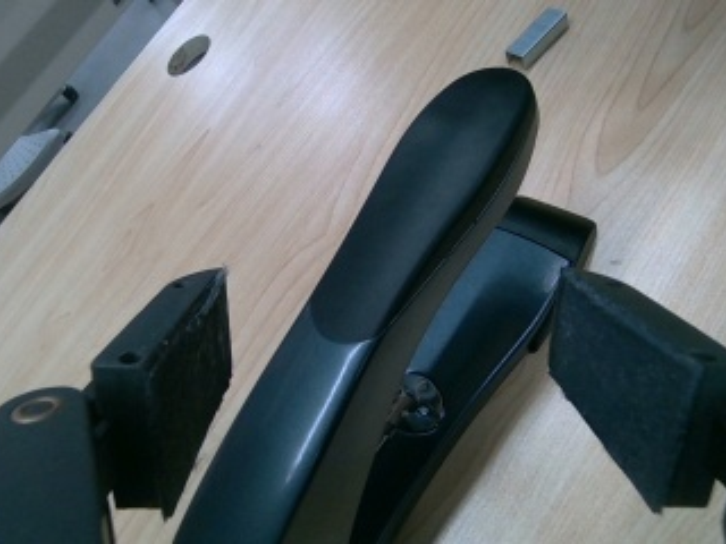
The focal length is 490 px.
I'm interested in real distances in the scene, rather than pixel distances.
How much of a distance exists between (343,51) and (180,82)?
0.549ft

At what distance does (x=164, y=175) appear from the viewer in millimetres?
372

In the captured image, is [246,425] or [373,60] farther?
[373,60]

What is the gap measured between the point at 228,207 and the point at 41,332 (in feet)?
0.565

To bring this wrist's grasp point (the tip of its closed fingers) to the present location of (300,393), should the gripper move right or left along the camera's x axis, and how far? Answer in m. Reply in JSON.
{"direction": "left", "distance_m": 0.022}

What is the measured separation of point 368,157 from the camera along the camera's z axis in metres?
0.293

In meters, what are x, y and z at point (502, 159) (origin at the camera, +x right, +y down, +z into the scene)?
(0.038, -0.030, 0.135)

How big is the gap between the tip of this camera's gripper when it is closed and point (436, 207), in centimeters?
3.7

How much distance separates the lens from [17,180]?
1.610m

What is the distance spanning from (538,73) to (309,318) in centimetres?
20.6

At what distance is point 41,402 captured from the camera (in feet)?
0.210

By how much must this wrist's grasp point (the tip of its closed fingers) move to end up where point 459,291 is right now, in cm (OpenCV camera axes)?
(3.6, 0.1, 9.8)

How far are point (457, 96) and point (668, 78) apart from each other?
0.498ft

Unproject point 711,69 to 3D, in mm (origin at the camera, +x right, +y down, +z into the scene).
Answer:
(158, -92, 229)

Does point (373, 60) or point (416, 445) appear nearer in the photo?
point (416, 445)

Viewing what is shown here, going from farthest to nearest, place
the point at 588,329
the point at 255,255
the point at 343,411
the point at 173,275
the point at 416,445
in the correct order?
the point at 173,275 > the point at 255,255 > the point at 416,445 > the point at 343,411 > the point at 588,329

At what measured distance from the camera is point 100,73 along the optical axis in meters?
1.866

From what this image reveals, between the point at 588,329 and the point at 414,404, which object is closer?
the point at 588,329

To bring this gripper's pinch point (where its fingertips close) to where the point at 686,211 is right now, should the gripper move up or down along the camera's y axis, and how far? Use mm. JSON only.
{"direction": "up", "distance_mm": 32}

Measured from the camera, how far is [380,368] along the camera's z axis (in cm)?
13.7

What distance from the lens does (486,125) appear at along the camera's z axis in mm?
138

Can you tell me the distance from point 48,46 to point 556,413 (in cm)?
150.7

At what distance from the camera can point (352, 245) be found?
14.3cm

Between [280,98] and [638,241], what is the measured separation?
25.4 cm

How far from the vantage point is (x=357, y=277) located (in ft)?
0.456

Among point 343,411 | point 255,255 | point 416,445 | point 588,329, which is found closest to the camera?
point 588,329

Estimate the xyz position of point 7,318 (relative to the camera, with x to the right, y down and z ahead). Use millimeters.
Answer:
(-282, 37, 376)
